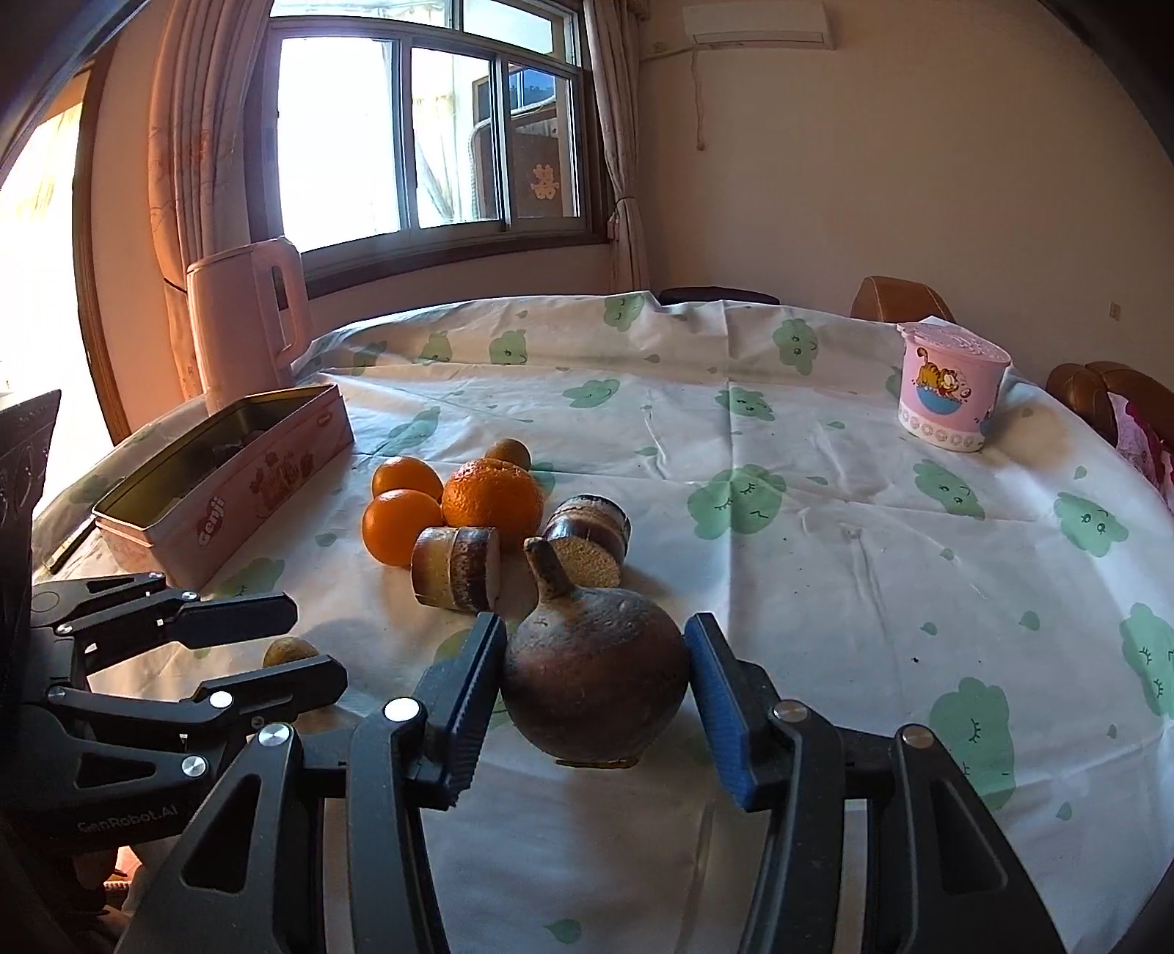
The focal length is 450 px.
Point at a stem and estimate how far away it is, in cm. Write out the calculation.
Pixel: (552, 581)
Endpoints: (541, 538), (558, 597)
Apparent size = √((558 − 541)² + (597 − 538)²) = 61 px
Actual size ≈ 1.5 cm
Distance from the camera = focal length × actual size / apparent size = 450 × 1.5 / 61 = 11.1 cm
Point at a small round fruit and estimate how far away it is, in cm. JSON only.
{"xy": [397, 518], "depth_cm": 18.1}
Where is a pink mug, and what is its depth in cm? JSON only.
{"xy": [952, 376], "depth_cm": 23.9}
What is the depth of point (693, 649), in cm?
10.5
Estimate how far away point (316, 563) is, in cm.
19.5
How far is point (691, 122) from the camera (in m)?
1.768
